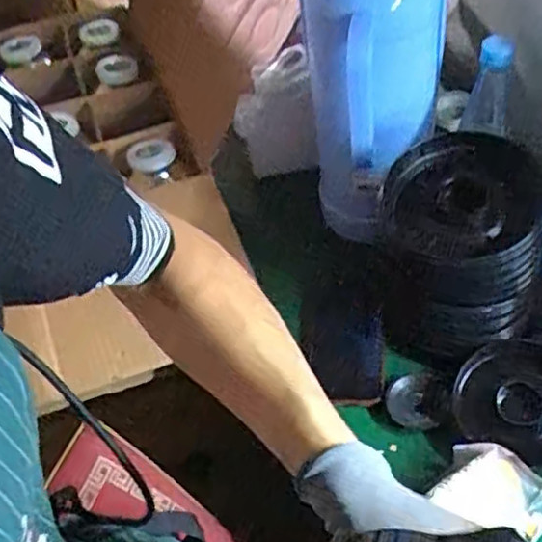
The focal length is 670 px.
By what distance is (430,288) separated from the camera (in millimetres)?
658

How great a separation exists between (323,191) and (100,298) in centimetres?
27.0

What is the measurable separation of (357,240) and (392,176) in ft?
0.380

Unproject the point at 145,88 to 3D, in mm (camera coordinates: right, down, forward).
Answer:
(-168, -247, 935)

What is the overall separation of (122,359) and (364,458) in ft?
1.311

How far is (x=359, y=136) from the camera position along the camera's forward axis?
0.662 meters

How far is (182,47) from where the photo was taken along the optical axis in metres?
0.868

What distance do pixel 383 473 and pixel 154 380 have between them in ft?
1.781

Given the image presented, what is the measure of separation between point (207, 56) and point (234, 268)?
0.465 m

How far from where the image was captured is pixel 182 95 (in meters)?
0.867

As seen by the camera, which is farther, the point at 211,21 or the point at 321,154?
the point at 211,21

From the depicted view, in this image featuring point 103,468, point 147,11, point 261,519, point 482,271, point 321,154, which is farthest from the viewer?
point 147,11

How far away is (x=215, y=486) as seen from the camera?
839 mm

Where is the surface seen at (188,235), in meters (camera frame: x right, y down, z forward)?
(-0.052, -0.022, 0.436)

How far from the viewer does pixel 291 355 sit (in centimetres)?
39.6

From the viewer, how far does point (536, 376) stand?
604mm

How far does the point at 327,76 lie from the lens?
652 mm

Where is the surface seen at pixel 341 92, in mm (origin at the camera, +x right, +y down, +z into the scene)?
(69, -171, 644)

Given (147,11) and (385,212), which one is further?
(147,11)

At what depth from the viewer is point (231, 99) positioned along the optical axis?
77.1 cm

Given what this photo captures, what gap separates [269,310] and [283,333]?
18 mm

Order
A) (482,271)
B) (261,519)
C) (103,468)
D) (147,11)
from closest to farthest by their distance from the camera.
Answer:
(482,271), (103,468), (261,519), (147,11)

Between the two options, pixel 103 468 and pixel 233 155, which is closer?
pixel 103 468
